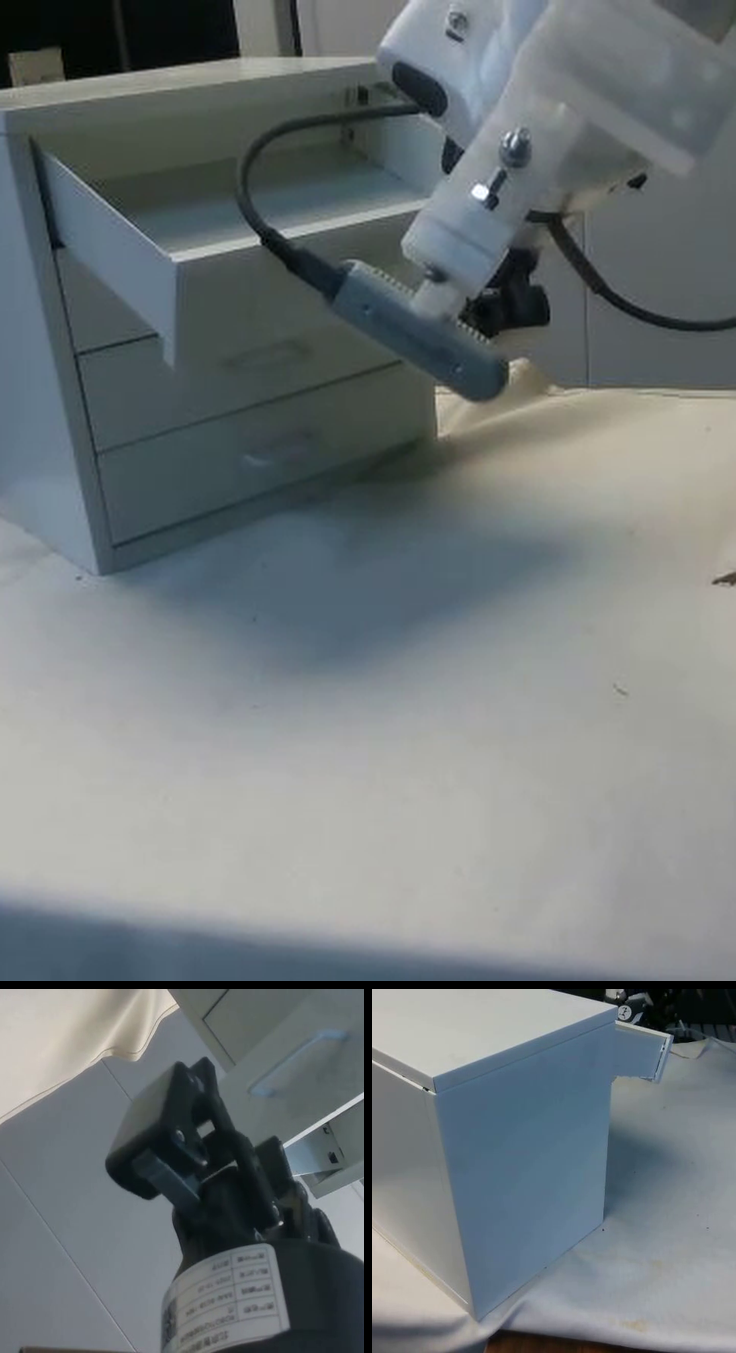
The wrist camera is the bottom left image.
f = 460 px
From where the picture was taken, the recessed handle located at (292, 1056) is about 31 cm away.
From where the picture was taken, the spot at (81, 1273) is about 129 cm away.
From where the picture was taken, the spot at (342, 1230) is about 136 cm away.
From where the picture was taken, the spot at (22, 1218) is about 129 cm away.
